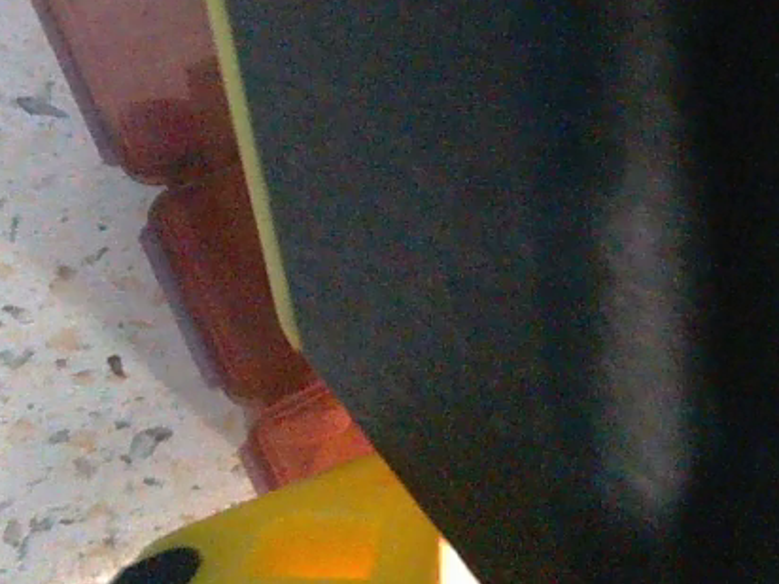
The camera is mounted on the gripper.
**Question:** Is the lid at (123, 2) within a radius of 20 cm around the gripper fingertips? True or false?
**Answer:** true

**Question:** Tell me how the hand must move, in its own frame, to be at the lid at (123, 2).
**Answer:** left: 3.8 cm, then up: 5.6 cm, then forward: 1.5 cm

